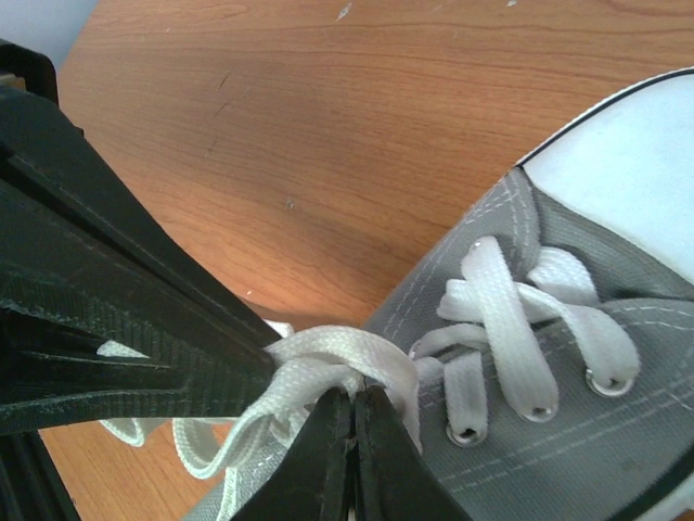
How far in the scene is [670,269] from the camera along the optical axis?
9.1cm

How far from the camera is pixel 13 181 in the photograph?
0.264ft

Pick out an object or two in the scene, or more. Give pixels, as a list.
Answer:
- lace (348, 358)

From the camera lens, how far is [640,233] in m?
0.096

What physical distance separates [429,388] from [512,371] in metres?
0.018

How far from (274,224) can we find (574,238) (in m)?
0.153

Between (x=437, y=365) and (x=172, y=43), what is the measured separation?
374mm

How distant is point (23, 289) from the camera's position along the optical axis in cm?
6.7

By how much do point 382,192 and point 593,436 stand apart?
0.127 meters

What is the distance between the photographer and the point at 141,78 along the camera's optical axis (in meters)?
0.371

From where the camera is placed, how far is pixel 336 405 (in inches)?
3.15

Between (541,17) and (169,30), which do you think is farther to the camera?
(169,30)

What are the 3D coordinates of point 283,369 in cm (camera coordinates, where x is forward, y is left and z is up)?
(8.6, 1.3, -2.2)

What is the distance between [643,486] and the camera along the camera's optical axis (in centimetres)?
9.3

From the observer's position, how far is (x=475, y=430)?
0.317 ft

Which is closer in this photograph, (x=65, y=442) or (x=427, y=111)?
(x=427, y=111)

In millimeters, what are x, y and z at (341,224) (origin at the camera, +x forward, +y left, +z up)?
(200, 3, 17)

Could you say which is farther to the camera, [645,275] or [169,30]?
[169,30]
